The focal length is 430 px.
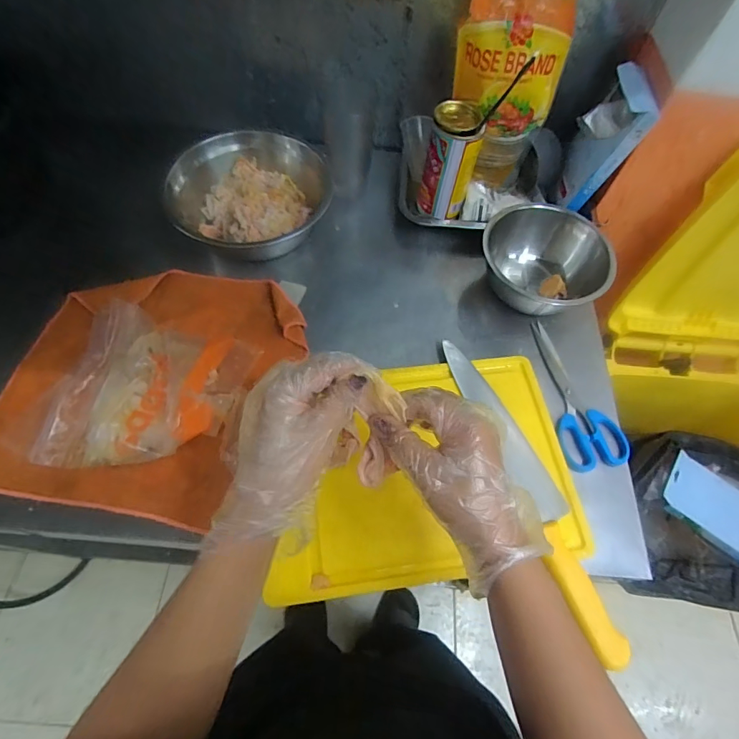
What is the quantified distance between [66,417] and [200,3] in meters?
0.566

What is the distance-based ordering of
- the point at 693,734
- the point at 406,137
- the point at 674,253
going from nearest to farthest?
the point at 406,137 < the point at 674,253 < the point at 693,734

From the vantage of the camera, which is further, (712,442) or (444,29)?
(712,442)

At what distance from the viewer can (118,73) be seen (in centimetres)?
65.4

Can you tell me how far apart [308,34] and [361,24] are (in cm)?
7.5

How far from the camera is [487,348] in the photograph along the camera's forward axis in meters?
0.574

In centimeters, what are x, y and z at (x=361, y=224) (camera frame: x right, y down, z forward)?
(-1.2, -22.2, 65.4)

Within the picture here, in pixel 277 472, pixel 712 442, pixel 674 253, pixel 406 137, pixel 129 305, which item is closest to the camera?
pixel 277 472

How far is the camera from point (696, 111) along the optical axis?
1.745 ft

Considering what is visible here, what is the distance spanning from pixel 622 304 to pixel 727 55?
0.420m

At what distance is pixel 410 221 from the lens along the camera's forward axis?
0.660 m

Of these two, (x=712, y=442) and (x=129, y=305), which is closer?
(x=129, y=305)

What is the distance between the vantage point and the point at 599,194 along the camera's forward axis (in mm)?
643

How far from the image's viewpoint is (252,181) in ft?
2.166

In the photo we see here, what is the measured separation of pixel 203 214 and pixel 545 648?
0.662 m

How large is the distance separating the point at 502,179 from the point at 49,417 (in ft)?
2.322

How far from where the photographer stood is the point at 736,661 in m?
1.114

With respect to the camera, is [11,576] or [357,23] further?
[11,576]

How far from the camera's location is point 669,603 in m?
1.135

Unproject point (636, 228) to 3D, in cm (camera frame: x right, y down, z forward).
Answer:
(44.9, -23.6, 71.7)

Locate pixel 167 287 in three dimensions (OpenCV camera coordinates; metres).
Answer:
(-0.276, -0.112, 0.584)

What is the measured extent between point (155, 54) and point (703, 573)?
115.9 cm

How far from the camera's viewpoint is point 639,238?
0.733 m
